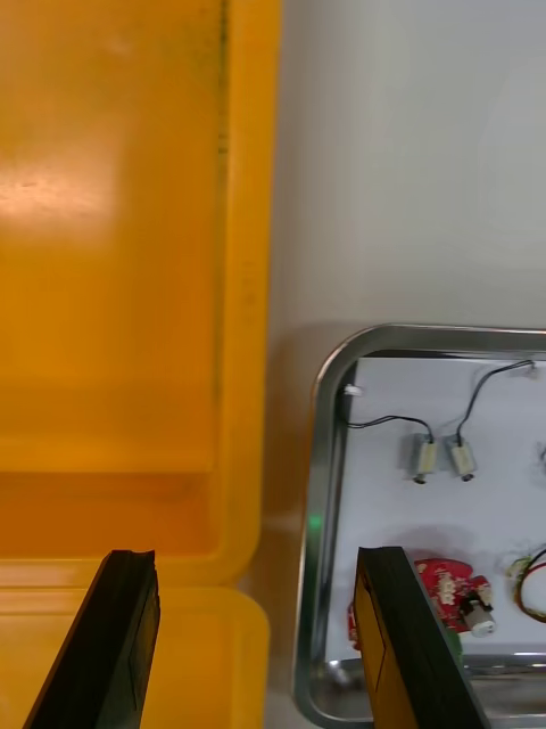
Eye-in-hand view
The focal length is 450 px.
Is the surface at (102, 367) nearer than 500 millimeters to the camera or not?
yes
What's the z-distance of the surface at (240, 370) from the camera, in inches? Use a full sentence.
In camera coordinates, the surface at (240, 370) has a depth of 6.9 inches.
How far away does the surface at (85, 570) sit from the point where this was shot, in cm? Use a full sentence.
The depth of the surface at (85, 570) is 19.3 centimeters.
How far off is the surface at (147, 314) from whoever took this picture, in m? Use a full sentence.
From the viewpoint of this photo, the surface at (147, 314) is 0.233 meters away.
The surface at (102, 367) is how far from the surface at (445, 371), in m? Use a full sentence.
The direct distance between the surface at (445, 371) and the surface at (102, 367) works out to 0.188 meters.
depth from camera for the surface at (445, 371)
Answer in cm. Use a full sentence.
The surface at (445, 371) lies at roughly 25.0 centimeters from the camera.
